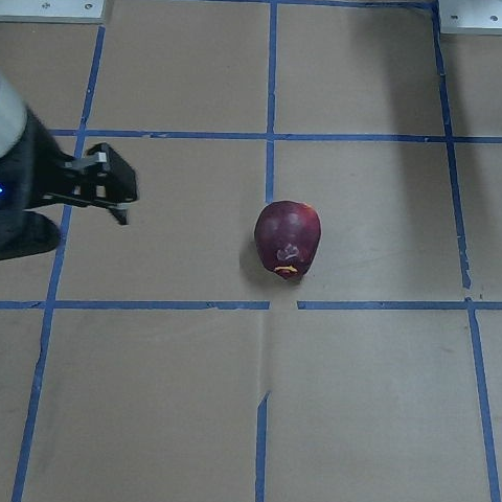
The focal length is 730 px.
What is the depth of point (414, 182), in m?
0.947
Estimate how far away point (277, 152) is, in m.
0.955
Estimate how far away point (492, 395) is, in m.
0.810
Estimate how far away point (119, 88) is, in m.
0.996
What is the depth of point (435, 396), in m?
0.807
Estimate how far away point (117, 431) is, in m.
0.774
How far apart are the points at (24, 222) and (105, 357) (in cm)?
35.5
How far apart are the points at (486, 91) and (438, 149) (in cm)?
12.6
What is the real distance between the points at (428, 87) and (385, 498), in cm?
54.7
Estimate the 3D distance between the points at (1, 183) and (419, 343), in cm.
49.7
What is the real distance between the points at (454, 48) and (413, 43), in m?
0.061
